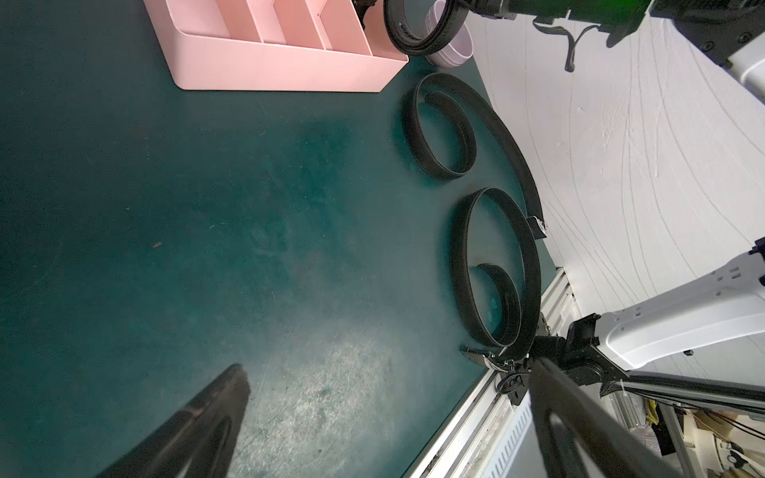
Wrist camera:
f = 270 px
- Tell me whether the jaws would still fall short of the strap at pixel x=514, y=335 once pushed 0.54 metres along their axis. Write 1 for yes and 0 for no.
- 0
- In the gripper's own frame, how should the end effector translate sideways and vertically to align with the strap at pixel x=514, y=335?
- 0.229 metres right, 0.264 metres down
